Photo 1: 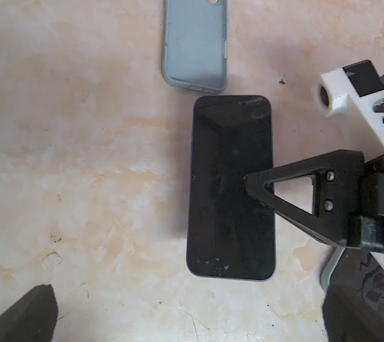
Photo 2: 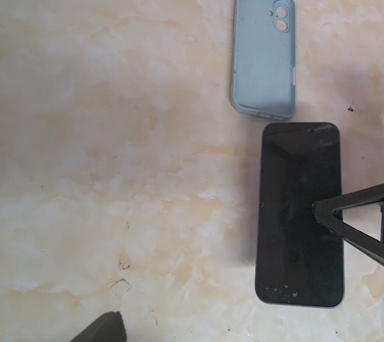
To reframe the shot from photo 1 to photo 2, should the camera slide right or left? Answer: left
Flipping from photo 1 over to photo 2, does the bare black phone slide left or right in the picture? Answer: right
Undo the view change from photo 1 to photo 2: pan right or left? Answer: right
